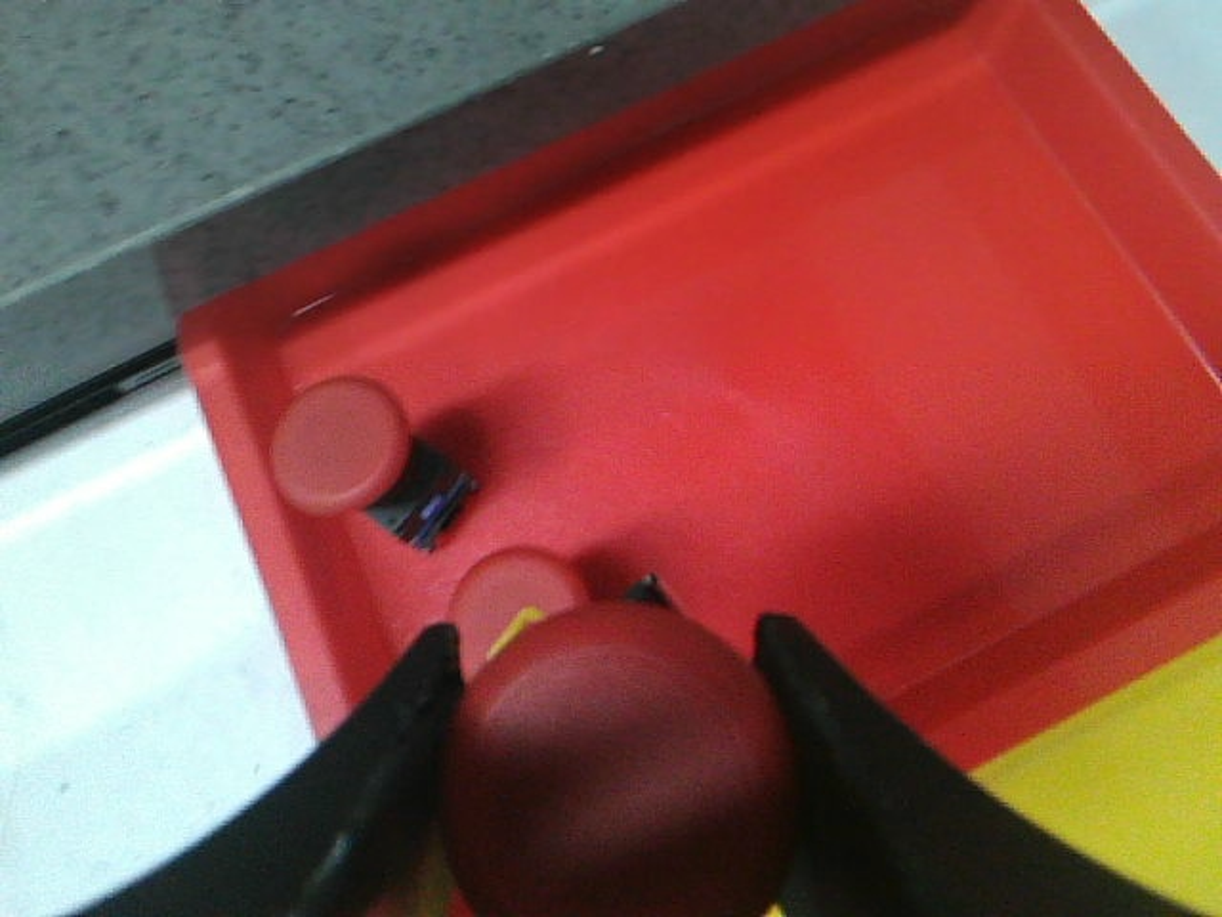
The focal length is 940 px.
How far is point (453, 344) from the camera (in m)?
0.342
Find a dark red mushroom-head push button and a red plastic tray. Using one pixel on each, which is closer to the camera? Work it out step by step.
Dark red mushroom-head push button: pixel (621, 782), depth ≈ 8.7 cm
Red plastic tray: pixel (850, 358), depth ≈ 32.8 cm
Compare the depths: 8.7 < 32.8
Answer: dark red mushroom-head push button
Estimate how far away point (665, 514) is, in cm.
31.6
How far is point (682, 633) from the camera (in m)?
0.095
